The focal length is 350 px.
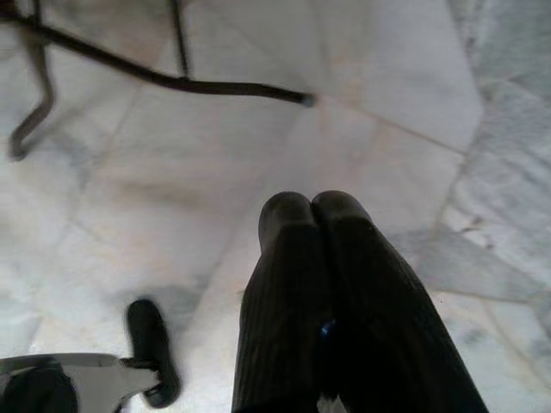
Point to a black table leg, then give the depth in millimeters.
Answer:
[172,82], 533 millimeters

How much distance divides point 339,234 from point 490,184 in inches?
27.60

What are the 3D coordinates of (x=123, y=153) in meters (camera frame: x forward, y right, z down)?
(0.700, -0.303, -0.102)

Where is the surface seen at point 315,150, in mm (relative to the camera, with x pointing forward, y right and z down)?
(665, 79, -103)

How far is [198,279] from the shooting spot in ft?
2.15

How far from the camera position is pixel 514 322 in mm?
624

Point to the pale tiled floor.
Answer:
(387, 78)

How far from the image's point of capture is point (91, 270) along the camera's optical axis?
2.226 feet

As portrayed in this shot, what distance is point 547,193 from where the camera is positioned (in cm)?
63.5

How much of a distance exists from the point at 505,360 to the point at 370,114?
0.51 metres

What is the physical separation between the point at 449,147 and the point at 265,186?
1.165 feet

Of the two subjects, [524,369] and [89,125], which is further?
[89,125]

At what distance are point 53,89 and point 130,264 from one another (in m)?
0.33

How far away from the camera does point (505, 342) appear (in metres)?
0.62

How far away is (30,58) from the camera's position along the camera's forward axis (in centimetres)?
46.9

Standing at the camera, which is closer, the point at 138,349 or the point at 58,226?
the point at 138,349

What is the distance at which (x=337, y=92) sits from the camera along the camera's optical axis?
68.0cm

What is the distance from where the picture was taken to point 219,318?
64.5cm
